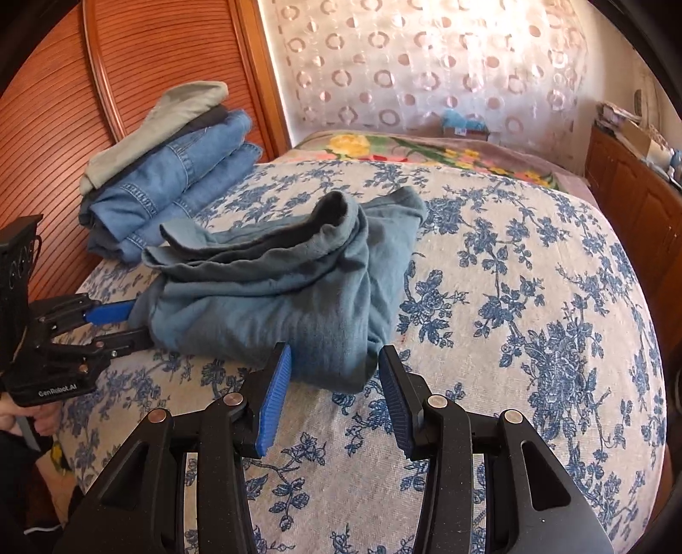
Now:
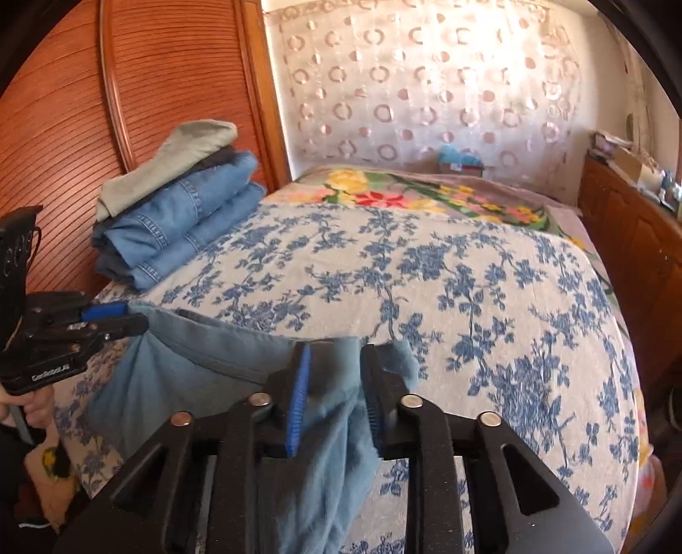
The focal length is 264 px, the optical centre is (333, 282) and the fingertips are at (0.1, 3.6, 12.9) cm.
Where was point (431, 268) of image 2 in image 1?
[447, 221]
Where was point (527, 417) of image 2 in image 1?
[564, 393]
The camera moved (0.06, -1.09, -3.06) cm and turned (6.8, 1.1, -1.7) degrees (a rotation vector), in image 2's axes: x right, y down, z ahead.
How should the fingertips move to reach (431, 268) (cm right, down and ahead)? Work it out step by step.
In image 1: (447, 221)
Lens distortion: too large to triangulate
Estimated depth ≈ 25.3 cm
Right of the camera ≈ 9.8 cm
Down from the camera ≈ -1.5 cm
From the fingertips = (right, down, depth) - fingertips = (9.8, -1.5, 25.3) - (0.1, 3.6, 12.9) = (9.7, -5.1, 12.4) cm
Between the fingers? no
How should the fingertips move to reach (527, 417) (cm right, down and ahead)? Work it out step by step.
In image 1: (564, 393)
Lens distortion: too large to triangulate
Estimated depth ≈ 12.3 cm
Right of the camera ≈ 13.0 cm
Down from the camera ≈ 9.1 cm
From the fingertips = (right, down, depth) - fingertips = (13.0, 9.1, 12.3) - (0.1, 3.6, 12.9) = (12.9, 5.5, -0.6) cm
Between the fingers? no
